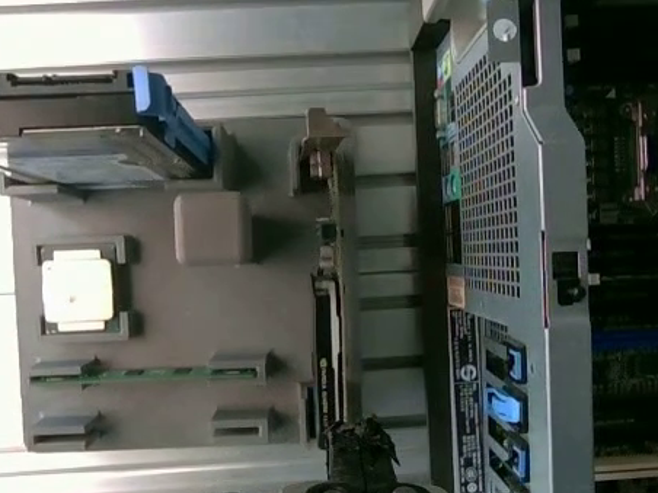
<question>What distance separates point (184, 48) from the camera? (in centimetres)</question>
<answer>37.4 centimetres</answer>
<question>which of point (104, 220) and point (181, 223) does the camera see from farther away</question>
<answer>point (104, 220)</answer>
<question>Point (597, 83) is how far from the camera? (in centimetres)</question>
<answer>35.9 centimetres</answer>
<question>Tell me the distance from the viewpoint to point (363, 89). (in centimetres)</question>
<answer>37.7 centimetres</answer>
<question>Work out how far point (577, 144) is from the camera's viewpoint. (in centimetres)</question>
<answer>20.7 centimetres</answer>
